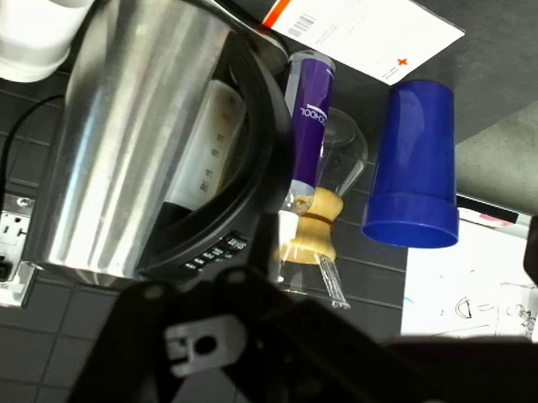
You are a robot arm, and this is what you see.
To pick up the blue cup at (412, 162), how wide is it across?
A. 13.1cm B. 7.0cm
B. 7.0cm
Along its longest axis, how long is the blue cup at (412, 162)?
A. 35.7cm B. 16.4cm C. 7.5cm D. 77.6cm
B. 16.4cm
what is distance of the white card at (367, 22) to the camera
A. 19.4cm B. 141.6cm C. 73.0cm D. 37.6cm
D. 37.6cm
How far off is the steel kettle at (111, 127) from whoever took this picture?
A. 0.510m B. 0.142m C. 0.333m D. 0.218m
C. 0.333m
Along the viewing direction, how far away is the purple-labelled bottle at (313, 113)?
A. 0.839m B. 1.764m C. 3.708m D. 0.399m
D. 0.399m
